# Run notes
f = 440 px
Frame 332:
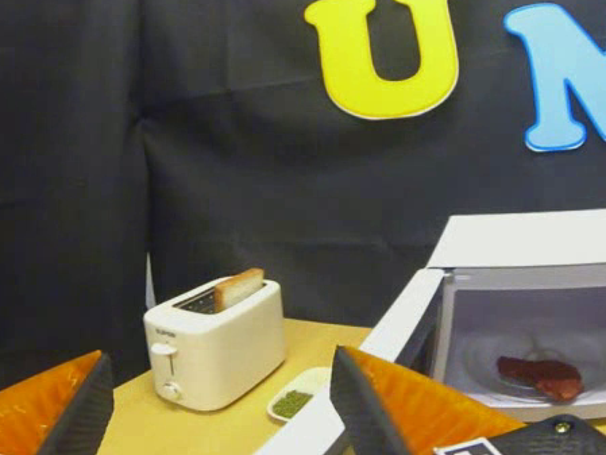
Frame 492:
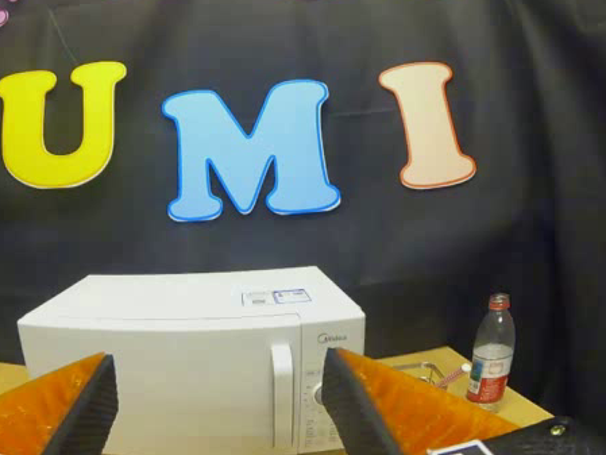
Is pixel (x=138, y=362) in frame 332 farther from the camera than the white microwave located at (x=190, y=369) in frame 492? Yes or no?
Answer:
yes
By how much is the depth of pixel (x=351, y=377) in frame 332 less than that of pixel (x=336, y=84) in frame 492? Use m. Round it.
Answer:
0.72 meters
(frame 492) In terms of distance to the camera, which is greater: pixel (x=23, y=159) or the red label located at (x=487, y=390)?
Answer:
pixel (x=23, y=159)
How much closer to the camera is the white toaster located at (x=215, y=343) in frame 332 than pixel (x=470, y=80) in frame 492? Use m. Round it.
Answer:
0.34 meters
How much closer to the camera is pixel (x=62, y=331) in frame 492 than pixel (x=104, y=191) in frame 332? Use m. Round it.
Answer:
0.46 meters
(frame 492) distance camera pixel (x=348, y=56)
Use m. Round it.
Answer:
0.86 meters
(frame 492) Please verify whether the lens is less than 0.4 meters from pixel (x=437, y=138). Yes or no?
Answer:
no
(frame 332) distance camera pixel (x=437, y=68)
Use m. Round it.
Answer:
0.75 meters
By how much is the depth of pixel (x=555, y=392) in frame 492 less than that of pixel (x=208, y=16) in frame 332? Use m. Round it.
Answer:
0.13 meters
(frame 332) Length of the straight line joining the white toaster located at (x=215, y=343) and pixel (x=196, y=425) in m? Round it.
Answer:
0.14 meters
